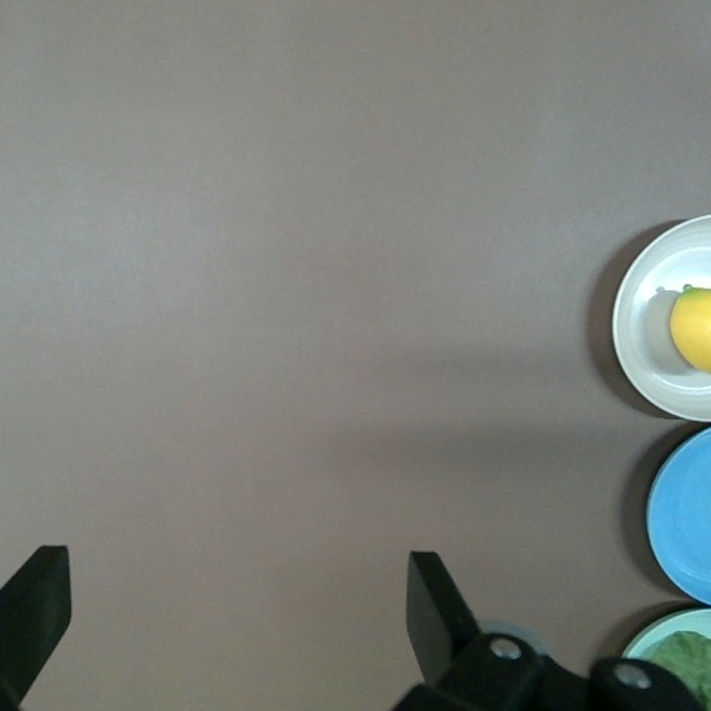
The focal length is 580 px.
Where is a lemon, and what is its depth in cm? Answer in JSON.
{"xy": [707, 322], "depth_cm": 50.9}
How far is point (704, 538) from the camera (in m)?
0.582
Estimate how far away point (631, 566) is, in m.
0.595
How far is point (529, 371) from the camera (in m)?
0.576
